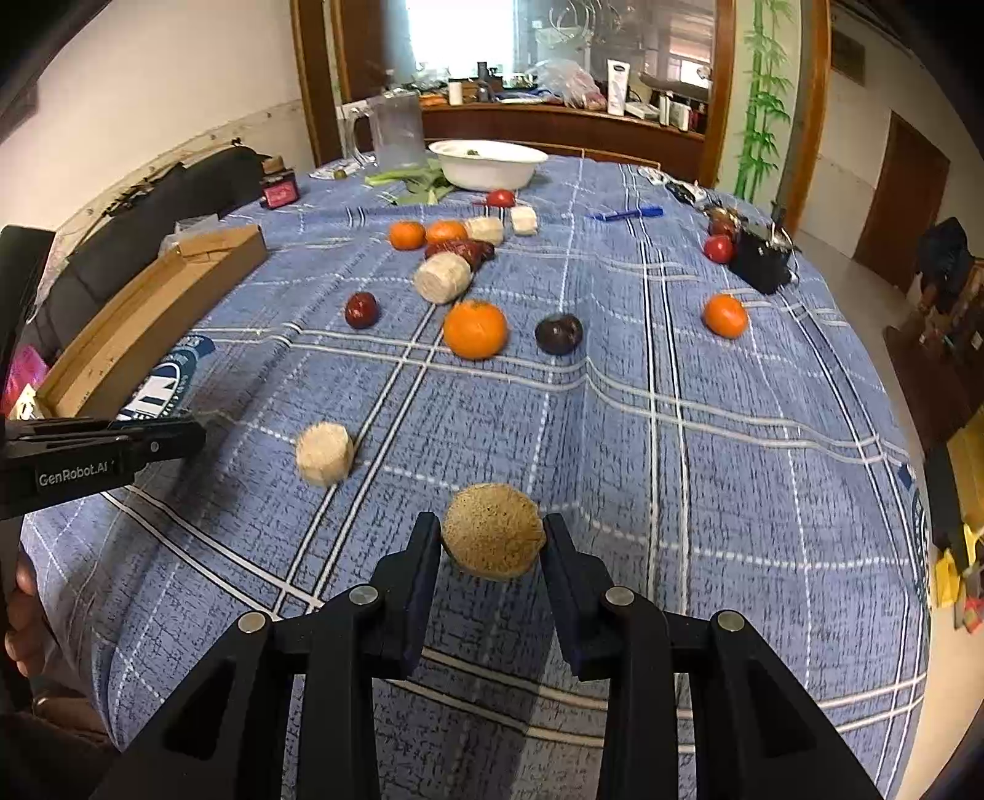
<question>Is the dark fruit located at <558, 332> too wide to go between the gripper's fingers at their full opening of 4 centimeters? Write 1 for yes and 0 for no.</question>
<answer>0</answer>
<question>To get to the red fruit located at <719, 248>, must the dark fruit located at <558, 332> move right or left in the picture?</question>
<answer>right</answer>
